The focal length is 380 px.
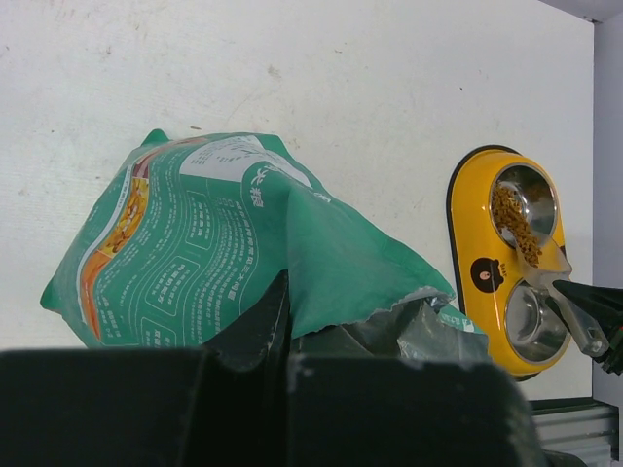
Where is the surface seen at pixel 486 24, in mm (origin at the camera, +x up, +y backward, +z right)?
(356, -631, 295)

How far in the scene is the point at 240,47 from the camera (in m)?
0.49

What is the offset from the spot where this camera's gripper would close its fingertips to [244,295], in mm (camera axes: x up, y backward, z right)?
(-6, -7, -21)

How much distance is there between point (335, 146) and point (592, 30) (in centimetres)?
60.7

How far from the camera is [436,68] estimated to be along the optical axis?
23.27 inches

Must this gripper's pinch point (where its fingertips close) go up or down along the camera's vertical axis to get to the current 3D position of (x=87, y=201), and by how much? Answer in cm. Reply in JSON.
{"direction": "up", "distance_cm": 5.7}

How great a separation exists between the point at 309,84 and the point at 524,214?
15.81 inches

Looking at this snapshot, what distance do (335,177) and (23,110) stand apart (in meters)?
0.36

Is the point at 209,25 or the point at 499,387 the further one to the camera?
the point at 209,25

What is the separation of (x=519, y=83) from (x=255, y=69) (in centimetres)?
46.1

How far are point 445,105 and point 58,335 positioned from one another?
1.967 ft

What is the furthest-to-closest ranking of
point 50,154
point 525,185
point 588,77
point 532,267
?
point 588,77 → point 525,185 → point 532,267 → point 50,154

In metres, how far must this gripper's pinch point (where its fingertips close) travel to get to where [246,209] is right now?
0.04

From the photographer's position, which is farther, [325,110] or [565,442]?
[565,442]

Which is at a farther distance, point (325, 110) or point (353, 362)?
point (325, 110)

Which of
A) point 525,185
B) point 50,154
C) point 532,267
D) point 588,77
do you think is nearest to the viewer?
point 50,154

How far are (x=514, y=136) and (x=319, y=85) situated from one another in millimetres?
354

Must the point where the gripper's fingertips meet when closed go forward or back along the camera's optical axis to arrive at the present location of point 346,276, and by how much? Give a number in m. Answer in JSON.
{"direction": "back", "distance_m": 0.038}

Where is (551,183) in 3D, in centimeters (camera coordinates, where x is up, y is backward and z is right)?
(8.6, -59.5, 38.0)

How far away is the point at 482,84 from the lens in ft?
2.04

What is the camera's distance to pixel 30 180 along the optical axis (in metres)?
0.40

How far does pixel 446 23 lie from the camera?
23.72 inches

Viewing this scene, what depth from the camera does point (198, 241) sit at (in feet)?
0.59

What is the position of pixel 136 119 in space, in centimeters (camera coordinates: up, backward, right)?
(13.7, -43.9, -19.9)

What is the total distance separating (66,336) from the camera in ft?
1.32

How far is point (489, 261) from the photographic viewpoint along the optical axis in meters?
0.55

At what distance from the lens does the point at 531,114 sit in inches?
25.86
